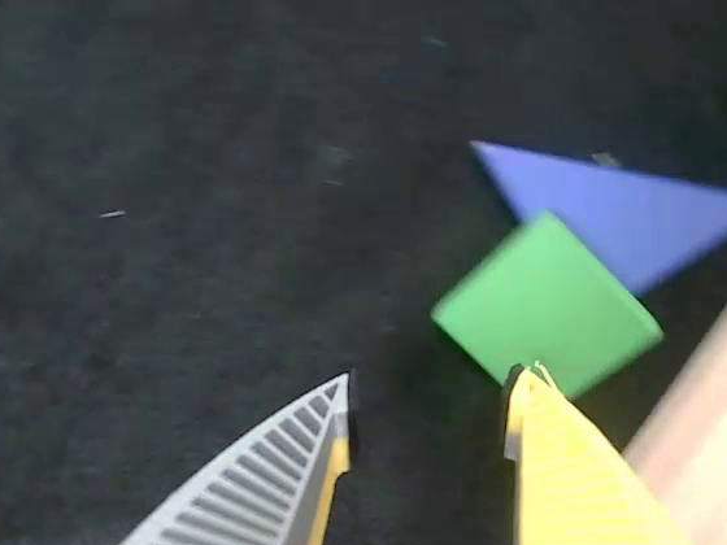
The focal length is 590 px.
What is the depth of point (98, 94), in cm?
13.1
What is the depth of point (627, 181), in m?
0.13
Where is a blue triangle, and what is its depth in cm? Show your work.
Position in the image: (647, 226)
Edges: (604, 263), (622, 170)
Apparent span = √((622 − 604)² + (263 − 170)²) = 95 px
Physical span ≈ 2.0 cm
Depth = focal length × physical span ÷ apparent span = 590 × 2.0 ÷ 95 = 12.4 cm
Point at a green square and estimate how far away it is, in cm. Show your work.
Position in the image: (539, 301)
Edges: (485, 258), (602, 378)
Apparent span = √((602 − 485)² + (378 − 258)²) = 168 px
Physical span ≈ 3.8 cm
Depth = focal length × physical span ÷ apparent span = 590 × 3.8 ÷ 168 = 13.3 cm
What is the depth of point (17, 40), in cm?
12.9
